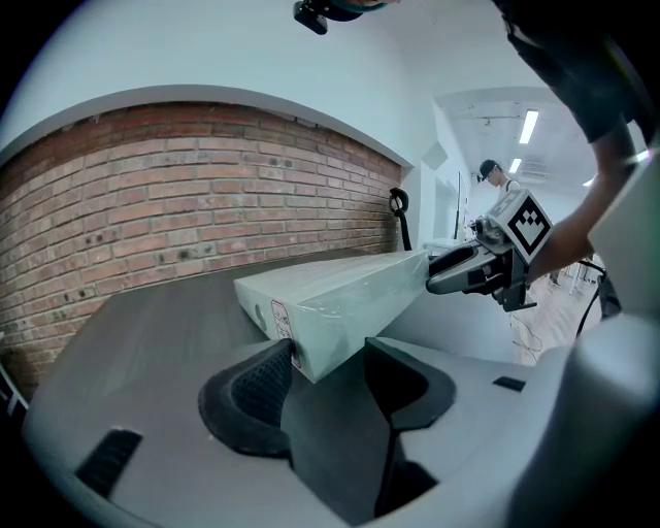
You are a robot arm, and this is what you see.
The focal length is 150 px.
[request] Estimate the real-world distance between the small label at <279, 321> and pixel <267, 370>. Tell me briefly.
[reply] It's about 4.2 centimeters.
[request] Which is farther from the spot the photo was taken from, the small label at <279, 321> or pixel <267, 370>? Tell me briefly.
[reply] The small label at <279, 321> is the more distant one.
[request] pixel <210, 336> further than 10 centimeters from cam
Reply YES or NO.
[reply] YES
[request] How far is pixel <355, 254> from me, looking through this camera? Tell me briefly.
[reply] The camera is 81.8 centimeters from pixel <355, 254>.
